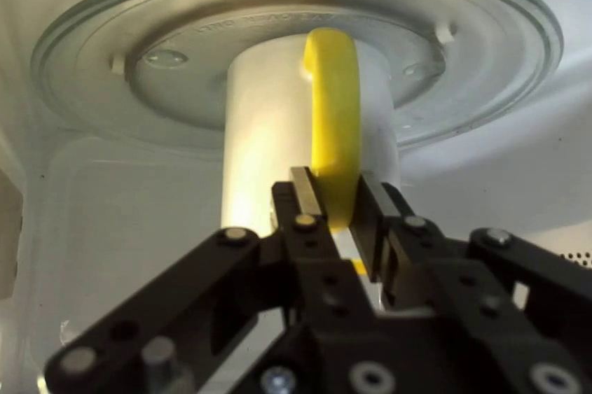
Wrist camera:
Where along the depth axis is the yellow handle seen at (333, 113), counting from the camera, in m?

0.160 metres

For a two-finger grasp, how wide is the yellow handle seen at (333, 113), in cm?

1.6 centimetres

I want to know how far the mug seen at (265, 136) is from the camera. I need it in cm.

18.9 centimetres

